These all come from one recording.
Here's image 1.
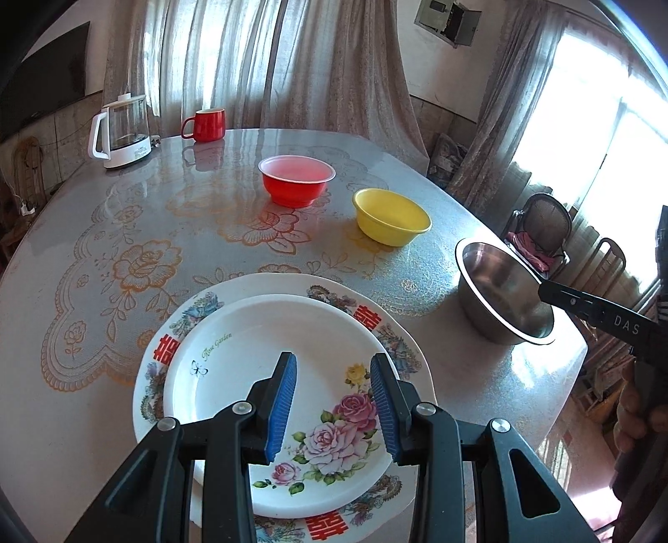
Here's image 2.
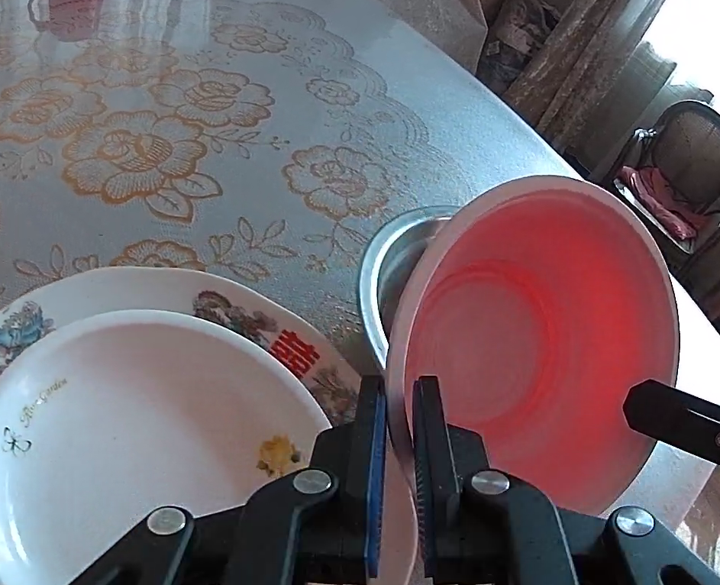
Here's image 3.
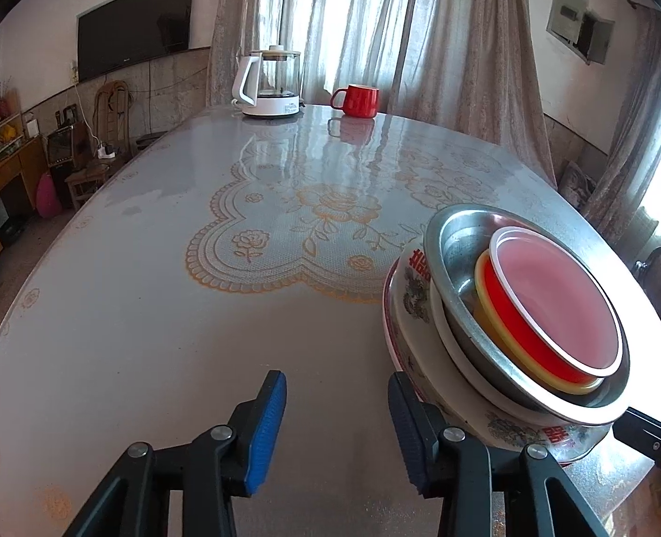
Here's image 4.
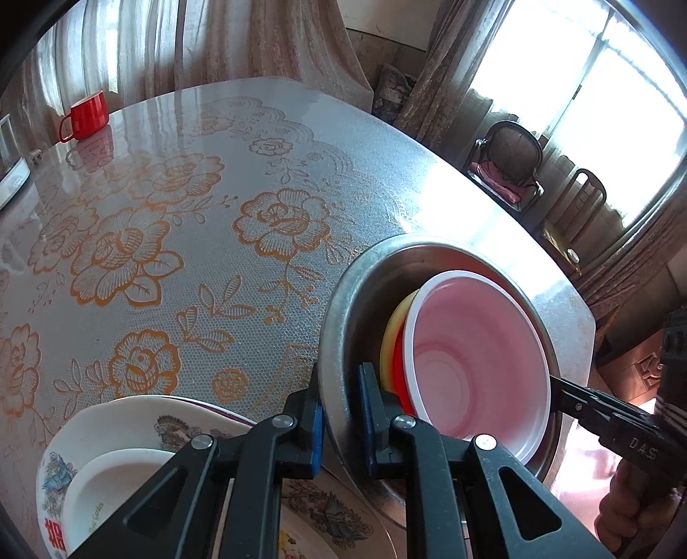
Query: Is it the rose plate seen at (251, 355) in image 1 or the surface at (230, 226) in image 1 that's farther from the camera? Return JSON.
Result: {"result": "surface at (230, 226) in image 1"}
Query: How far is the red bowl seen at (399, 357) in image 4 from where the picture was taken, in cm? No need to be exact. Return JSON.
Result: {"result_cm": 11}
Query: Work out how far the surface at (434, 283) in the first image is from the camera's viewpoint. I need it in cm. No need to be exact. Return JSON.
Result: {"result_cm": 31}
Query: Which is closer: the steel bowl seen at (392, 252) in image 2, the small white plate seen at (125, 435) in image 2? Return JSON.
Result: {"result": "small white plate"}
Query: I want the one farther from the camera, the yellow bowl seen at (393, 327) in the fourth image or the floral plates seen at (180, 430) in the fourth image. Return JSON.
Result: {"result": "yellow bowl"}
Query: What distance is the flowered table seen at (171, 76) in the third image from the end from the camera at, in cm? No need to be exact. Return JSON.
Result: {"result_cm": 38}
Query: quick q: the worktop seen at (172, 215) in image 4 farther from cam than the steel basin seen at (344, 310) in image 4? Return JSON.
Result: {"result": true}
